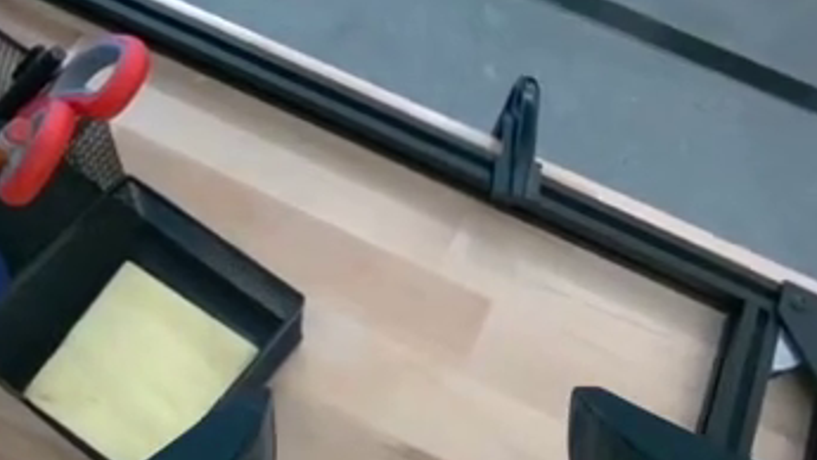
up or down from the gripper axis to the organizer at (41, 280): down
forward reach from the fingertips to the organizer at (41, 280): 23.1 cm
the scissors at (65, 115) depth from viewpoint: 26.2 cm
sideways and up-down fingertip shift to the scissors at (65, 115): 11.4 cm to the left, 1.9 cm up
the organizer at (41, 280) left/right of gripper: left
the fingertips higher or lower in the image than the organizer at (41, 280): lower
